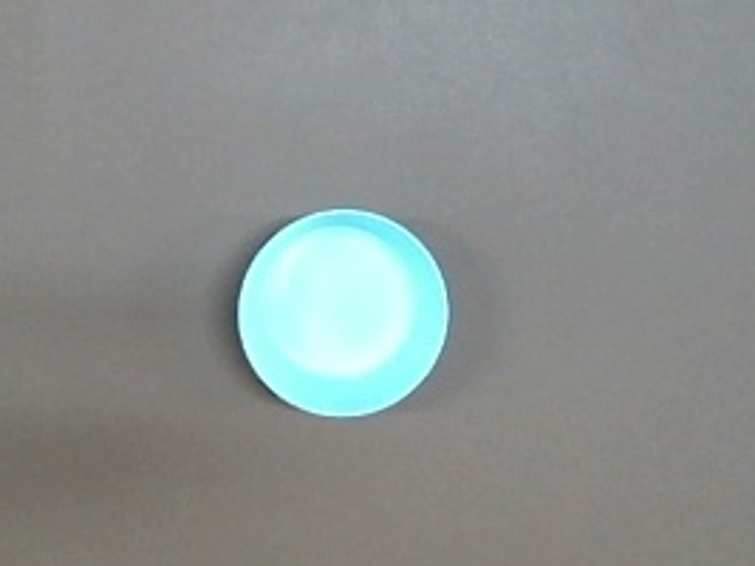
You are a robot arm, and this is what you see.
Check whether the blue bowl at (340,315) measures more than 7.3 cm from side to side. Answer in JSON. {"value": true}
what is distance of the blue bowl at (340,315) to the camera
In cm, please. Answer in JSON. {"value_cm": 65.5}
